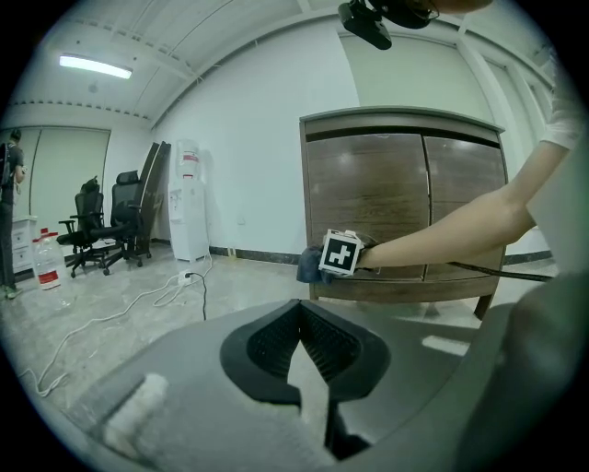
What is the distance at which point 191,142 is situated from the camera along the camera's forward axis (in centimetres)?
112.5

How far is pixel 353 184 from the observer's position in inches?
14.60

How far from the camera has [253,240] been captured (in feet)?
3.920

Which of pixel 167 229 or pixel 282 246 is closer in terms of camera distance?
pixel 282 246

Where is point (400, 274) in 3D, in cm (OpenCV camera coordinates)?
(32.8, 13.0, 35.5)

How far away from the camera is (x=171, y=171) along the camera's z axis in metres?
1.145

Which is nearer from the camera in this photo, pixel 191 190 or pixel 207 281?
pixel 207 281

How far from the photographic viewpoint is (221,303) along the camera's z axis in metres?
0.614

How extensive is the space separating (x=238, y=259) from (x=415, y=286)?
4.305 feet

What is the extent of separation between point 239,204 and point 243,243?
14.45 inches

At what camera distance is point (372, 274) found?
390 millimetres

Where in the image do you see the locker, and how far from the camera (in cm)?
(405, 184), 31.7 cm

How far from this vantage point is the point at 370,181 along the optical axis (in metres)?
0.353

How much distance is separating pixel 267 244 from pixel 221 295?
556mm

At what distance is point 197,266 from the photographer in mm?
1073

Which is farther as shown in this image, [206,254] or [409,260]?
[206,254]

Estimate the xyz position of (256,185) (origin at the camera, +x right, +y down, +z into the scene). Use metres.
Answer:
(-0.316, -0.387, 1.101)

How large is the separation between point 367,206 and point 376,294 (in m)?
0.285
